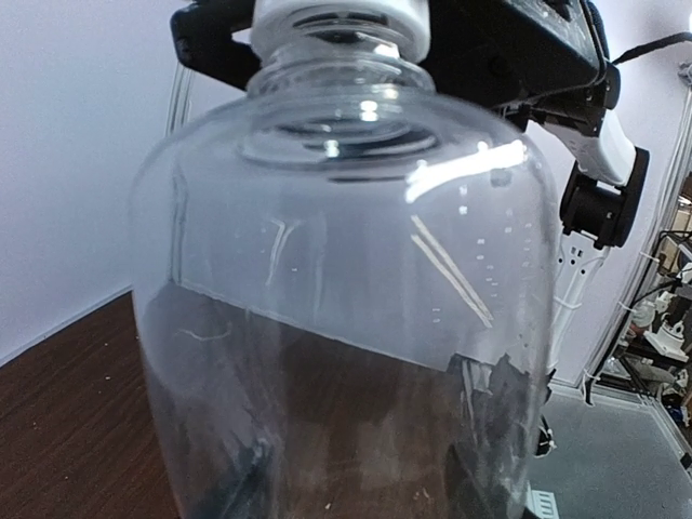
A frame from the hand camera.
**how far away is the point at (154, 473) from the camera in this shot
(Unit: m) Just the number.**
0.328

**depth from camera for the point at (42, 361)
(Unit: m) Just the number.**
0.406

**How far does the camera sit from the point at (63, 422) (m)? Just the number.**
0.335

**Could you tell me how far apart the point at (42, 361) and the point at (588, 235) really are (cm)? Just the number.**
79.1

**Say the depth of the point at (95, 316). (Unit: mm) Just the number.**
551

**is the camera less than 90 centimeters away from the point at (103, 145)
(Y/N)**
Y

